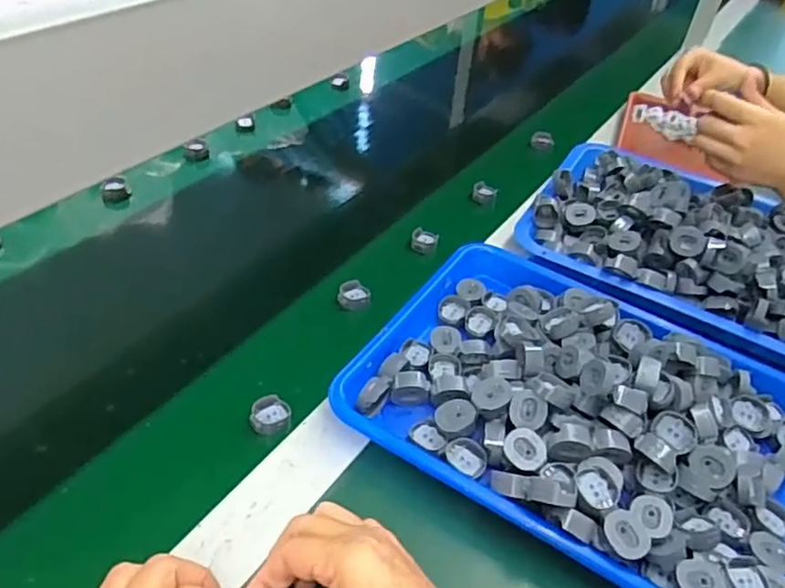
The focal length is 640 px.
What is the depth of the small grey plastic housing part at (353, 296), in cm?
58.6
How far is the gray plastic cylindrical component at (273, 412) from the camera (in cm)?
47.7
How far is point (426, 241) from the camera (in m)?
0.65
